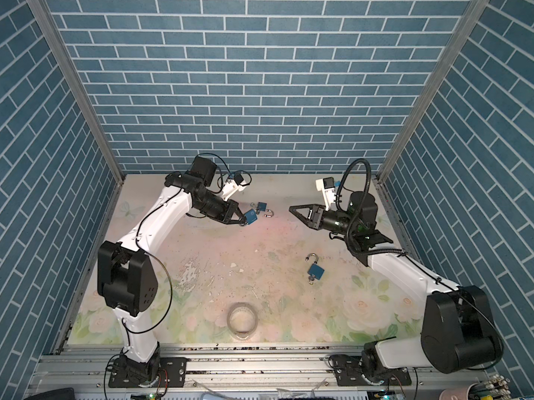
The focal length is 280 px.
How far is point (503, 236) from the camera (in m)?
0.697
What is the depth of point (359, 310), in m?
0.870
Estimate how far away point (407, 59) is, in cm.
88.6
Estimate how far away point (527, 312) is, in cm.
63.9
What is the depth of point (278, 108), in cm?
100.9
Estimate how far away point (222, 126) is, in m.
1.070
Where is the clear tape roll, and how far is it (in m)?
(242, 318), 0.848 m
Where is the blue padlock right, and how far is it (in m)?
(315, 271), 0.942 m
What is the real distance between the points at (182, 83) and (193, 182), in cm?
49.0
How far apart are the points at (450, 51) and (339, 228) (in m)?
0.661
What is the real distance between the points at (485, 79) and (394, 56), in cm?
25.4
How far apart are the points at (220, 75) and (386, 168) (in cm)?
83.9
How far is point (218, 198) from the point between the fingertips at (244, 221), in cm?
12.1
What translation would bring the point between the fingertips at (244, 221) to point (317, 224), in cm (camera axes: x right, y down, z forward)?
19.1, 0.1, -9.2
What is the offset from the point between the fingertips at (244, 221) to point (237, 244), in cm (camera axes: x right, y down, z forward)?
-2.3, 10.0, 19.9
